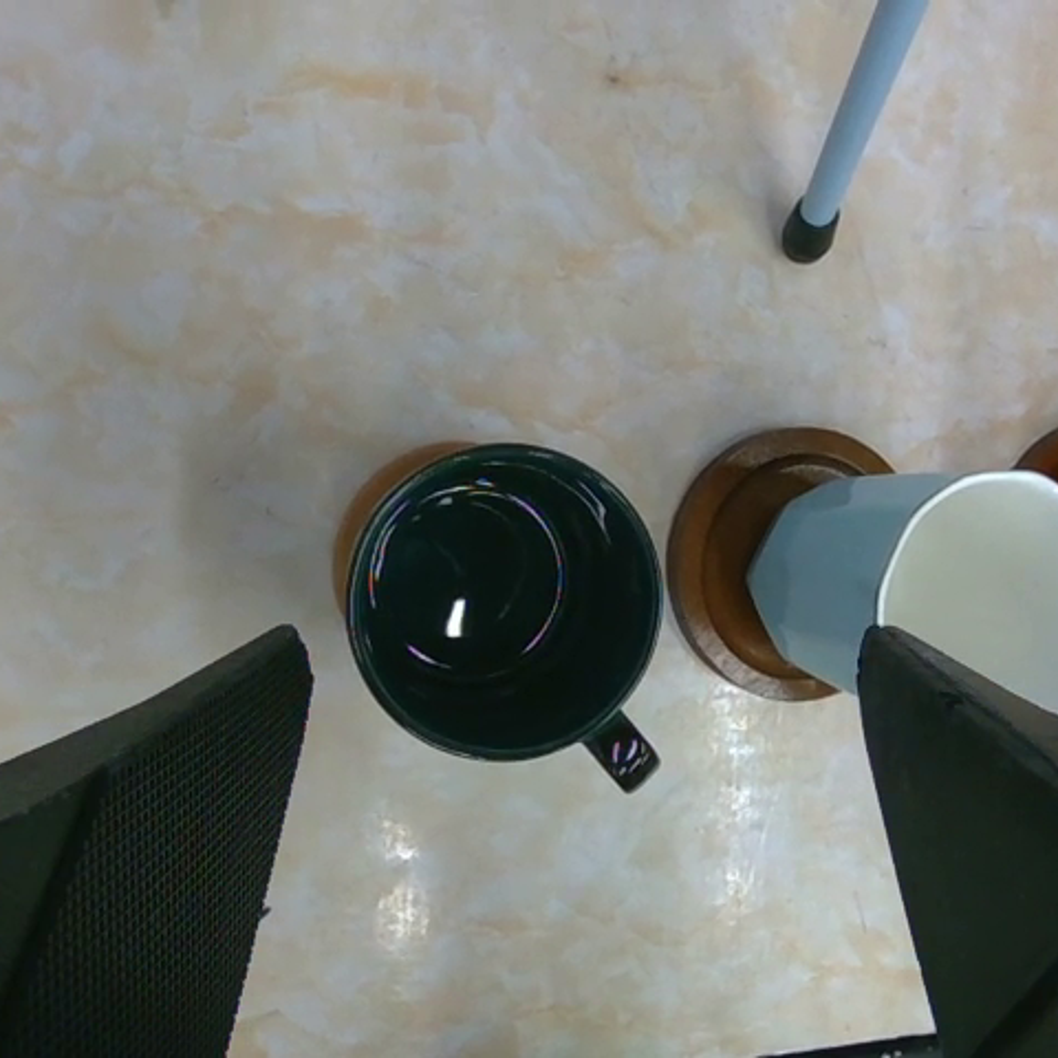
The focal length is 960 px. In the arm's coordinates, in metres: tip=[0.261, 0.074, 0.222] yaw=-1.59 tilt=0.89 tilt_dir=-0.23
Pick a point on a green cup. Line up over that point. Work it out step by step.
Green cup: at (499, 571)
Going straight down, the gripper lands at: (446, 583)
Error right in the picture ≈ 0.019 m
Error up in the picture ≈ 0.003 m
Picture right, in the arm's axes = (cos(yaw), sin(yaw)) = (cos(-1.59), sin(-1.59)) = (-0.019, -1.000)
Picture up, in the arm's axes = (-sin(yaw), cos(yaw)) = (1.000, -0.019)
Move = error right * picture right + error up * picture up = 0.019 * (-0.019, -1.000) + 0.003 * (1.000, -0.019) = (0.003, -0.019) m
Target = tip + move = (0.261, 0.074) + (0.003, -0.019) = (0.264, 0.055) m
Distance to move = sqrt(0.003^2 + (-0.019)^2) = 0.019 m
Lined up already (within 0.02 m)? 0.019 < 0.02, so yes
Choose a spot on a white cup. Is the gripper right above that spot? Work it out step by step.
White cup: at (966, 560)
Going straight down, the gripper lands at: (446, 583)
Error right in the picture ≈ 0.157 m
Error up in the picture ≈ 0.009 m
Picture right, in the arm's axes = (cos(yaw), sin(yaw)) = (cos(-1.59), sin(-1.59)) = (-0.019, -1.000)
Picture up, in the arm's axes = (-sin(yaw), cos(yaw)) = (1.000, -0.019)
Move = error right * picture right + error up * picture up = 0.157 * (-0.019, -1.000) + 0.009 * (1.000, -0.019) = (0.006, -0.157) m
Target = tip + move = (0.261, 0.074) + (0.006, -0.157) = (0.267, -0.083) m
Distance to move = sqrt(0.006^2 + (-0.157)^2) = 0.157 m
Lined up (within 0.02 m)? 0.157 >= 0.02, so no
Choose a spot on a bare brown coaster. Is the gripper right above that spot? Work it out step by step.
Bare brown coaster: at (770, 468)
Going straight down, the gripper lands at: (446, 583)
Error right in the picture ≈ 0.126 m
Error up in the picture ≈ 0.042 m
Picture right, in the arm's axes = (cos(yaw), sin(yaw)) = (cos(-1.59), sin(-1.59)) = (-0.019, -1.000)
Picture up, in the arm's axes = (-sin(yaw), cos(yaw)) = (1.000, -0.019)
Move = error right * picture right + error up * picture up = 0.126 * (-0.019, -1.000) + 0.042 * (1.000, -0.019) = (0.040, -0.127) m
Target = tip + move = (0.261, 0.074) + (0.040, -0.127) = (0.301, -0.053) m
Distance to move = sqrt(0.040^2 + (-0.127)^2) = 0.133 m
Lined up (within 0.02 m)? 0.133 >= 0.02, so no
